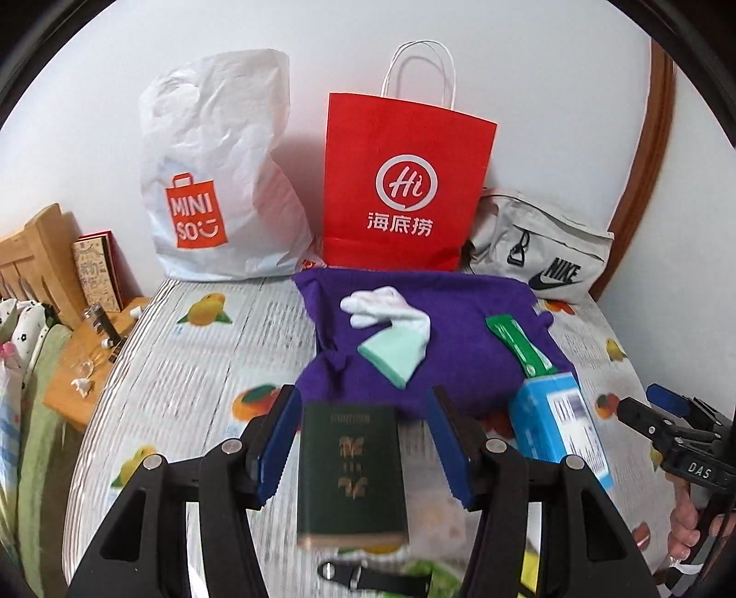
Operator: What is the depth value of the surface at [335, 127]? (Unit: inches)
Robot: Around 11.8 inches.
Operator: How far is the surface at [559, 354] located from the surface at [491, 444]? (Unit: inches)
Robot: Around 13.6 inches.
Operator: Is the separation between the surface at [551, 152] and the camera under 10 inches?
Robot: No.
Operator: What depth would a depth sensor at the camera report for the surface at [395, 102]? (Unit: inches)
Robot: Around 10.8 inches.
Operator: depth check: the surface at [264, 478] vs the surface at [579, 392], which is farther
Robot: The surface at [579, 392].
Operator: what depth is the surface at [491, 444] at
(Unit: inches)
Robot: Around 2.9 inches.
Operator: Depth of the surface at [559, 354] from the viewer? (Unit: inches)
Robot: Around 12.8 inches.
